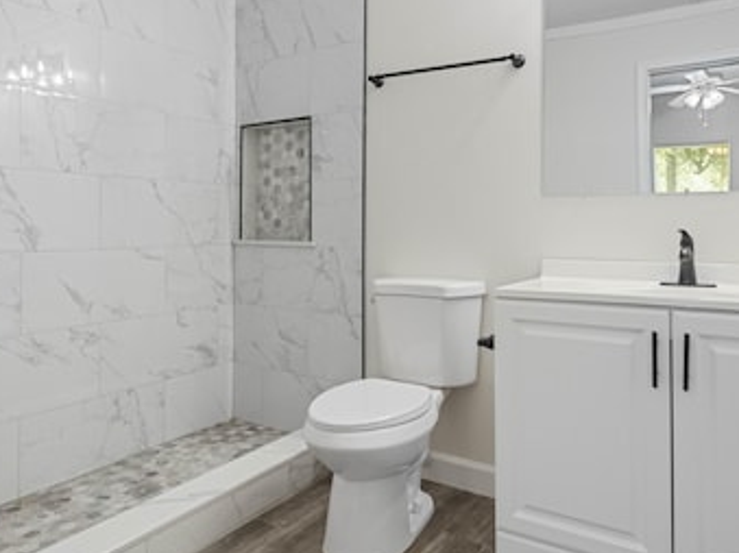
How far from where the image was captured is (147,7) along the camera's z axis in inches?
102

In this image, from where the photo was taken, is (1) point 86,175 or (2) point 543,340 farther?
(1) point 86,175

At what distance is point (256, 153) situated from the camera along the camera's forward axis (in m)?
3.03

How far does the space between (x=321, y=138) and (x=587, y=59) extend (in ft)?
3.97

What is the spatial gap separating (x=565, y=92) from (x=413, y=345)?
1084 mm

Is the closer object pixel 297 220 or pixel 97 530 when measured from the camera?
pixel 97 530

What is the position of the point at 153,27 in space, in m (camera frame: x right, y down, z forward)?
(-0.97, -1.14, 2.63)

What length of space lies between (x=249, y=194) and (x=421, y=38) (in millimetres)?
1211

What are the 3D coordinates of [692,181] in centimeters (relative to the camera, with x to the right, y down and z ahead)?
(106, -32, 189)

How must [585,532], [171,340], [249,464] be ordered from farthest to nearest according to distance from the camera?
[171,340], [249,464], [585,532]

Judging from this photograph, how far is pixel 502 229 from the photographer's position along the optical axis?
7.41 feet

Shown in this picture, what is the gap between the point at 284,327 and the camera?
2905 millimetres

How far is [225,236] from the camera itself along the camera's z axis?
305 cm

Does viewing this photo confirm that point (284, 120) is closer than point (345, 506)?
No

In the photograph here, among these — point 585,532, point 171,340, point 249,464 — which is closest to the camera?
point 585,532

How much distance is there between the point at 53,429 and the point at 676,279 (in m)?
2.35

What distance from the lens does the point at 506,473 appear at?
1.78m

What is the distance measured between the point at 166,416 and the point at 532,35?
2275 millimetres

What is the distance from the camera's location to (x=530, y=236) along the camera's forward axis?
220 cm

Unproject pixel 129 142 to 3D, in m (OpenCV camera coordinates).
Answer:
(-1.04, -0.59, 2.58)

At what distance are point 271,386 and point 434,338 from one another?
1.08 meters

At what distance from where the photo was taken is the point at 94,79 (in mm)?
2441

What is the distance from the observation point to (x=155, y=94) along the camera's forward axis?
2.67 meters
